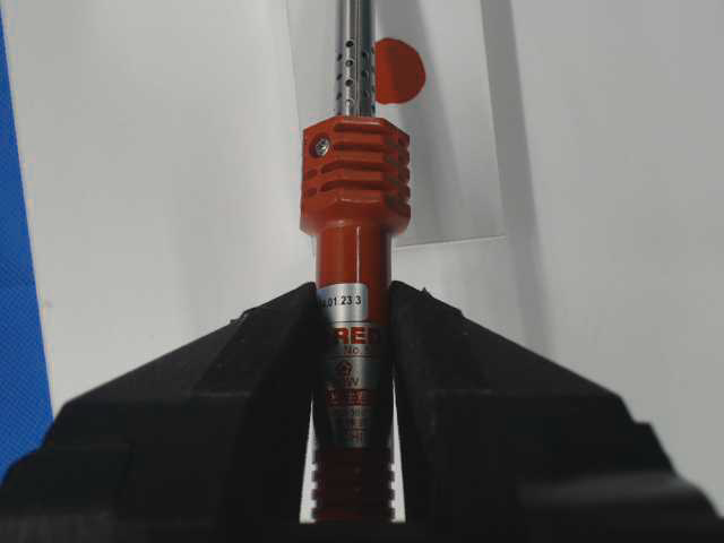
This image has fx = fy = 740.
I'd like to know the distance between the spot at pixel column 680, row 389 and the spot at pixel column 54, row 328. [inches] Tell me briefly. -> Approximately 7.5 inches.
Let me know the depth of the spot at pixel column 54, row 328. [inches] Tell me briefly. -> Depth: 8.6 inches.
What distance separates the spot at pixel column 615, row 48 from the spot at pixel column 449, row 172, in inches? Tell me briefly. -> About 2.9 inches.
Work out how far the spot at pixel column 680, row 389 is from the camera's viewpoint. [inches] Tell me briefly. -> Around 8.9 inches.
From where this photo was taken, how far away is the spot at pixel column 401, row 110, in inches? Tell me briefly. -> About 8.0 inches from the camera.
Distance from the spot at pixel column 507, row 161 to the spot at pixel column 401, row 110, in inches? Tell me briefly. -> Roughly 1.6 inches.
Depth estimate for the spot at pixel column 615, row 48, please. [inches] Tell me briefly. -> Roughly 9.0 inches from the viewpoint.
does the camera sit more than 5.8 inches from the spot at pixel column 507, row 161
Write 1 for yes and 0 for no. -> 1
